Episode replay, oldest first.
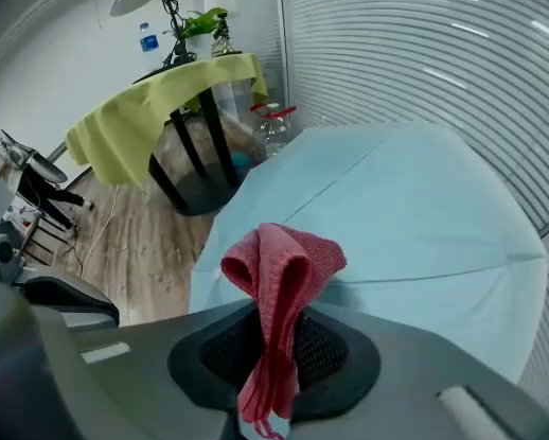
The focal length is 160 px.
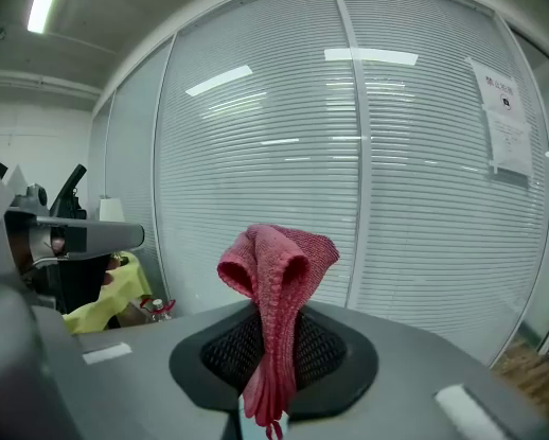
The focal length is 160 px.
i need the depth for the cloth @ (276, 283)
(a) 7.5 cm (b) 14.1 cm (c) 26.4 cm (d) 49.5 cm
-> (a)
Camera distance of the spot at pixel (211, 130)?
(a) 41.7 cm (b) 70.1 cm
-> (b)
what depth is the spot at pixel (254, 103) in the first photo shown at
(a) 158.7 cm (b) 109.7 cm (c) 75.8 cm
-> (c)
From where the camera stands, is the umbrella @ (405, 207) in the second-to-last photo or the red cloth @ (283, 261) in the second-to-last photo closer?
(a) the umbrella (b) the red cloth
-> (b)
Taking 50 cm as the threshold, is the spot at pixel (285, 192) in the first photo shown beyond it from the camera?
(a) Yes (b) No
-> (b)
